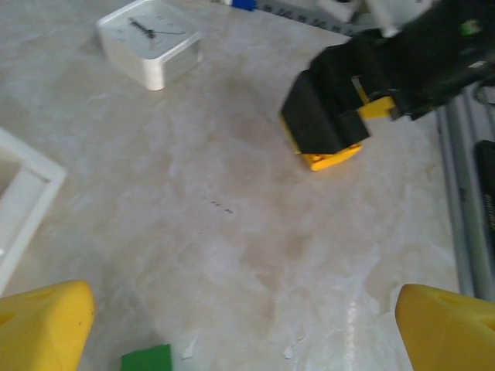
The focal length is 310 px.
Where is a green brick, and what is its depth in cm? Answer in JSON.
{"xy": [148, 359], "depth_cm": 19.1}
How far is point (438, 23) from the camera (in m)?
0.176
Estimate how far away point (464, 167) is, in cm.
34.2
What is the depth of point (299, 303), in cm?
24.1
